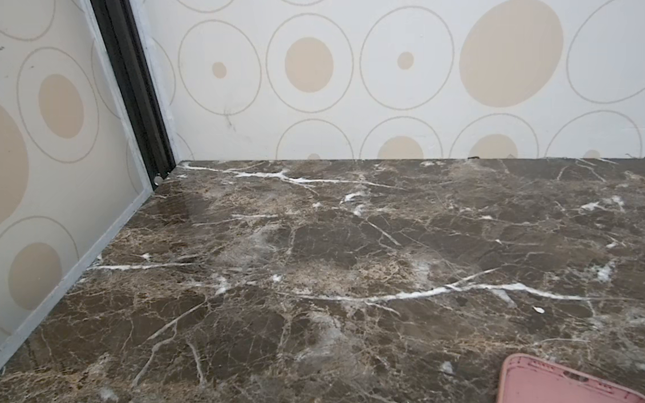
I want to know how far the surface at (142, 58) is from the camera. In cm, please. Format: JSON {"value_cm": 46.4}
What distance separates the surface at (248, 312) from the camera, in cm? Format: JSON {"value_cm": 27.4}
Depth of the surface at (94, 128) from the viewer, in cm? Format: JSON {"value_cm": 42.7}
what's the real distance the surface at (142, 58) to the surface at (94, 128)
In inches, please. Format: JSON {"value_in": 3.9}
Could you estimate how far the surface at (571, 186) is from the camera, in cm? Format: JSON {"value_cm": 38.9}
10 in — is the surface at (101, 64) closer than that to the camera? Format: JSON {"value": false}
